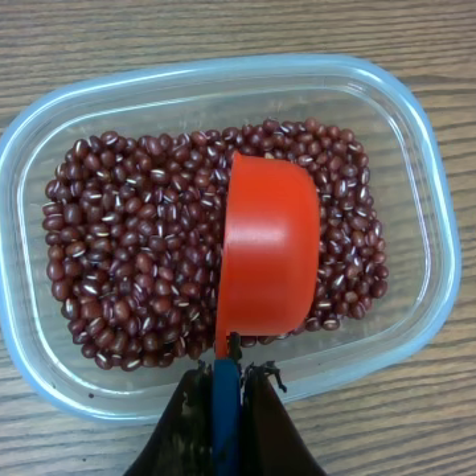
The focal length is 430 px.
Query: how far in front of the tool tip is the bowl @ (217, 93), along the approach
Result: 3.5 inches
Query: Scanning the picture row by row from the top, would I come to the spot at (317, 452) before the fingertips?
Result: no
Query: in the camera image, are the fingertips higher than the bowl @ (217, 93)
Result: no
